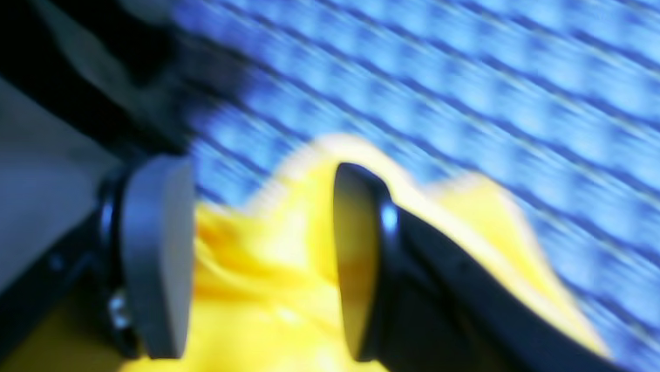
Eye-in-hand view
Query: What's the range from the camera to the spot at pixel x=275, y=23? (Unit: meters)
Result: 0.294
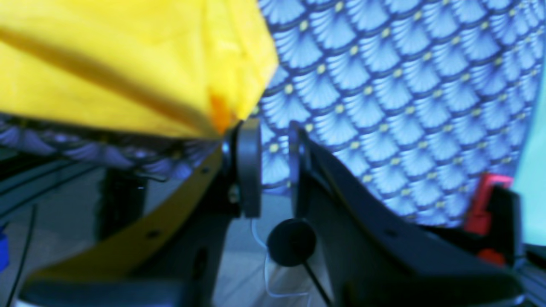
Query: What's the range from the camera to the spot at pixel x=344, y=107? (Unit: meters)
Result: 0.164
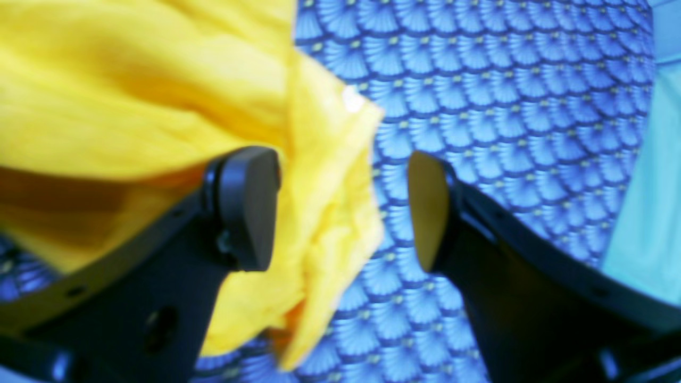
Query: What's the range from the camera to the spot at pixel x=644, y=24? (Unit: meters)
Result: 0.282
